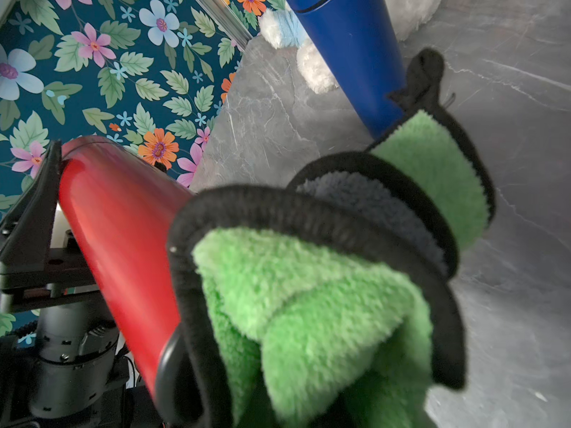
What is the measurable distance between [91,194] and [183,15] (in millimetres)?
653

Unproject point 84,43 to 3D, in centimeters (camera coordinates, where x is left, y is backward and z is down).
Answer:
(40.9, -48.4, -32.3)

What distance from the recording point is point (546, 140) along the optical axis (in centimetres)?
21.7

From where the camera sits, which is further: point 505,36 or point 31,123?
point 31,123

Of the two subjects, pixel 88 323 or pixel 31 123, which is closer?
pixel 88 323

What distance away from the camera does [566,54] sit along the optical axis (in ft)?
0.739

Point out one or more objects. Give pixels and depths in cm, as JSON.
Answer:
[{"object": "cloth", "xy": [305, 315], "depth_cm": 5.5}, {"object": "red barrel", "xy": [119, 230], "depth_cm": 11.1}]

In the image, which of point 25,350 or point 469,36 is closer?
point 25,350

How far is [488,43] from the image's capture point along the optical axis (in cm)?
27.1

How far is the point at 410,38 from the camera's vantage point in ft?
1.108

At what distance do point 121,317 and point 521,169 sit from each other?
32.3cm

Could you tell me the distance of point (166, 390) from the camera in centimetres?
7.3

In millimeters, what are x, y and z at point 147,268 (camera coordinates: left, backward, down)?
(53, -94, 19)

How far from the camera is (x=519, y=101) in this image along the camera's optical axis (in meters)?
0.238

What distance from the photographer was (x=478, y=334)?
211 millimetres

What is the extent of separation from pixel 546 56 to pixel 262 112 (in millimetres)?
424

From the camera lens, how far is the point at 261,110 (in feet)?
1.702

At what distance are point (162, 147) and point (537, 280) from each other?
720 mm
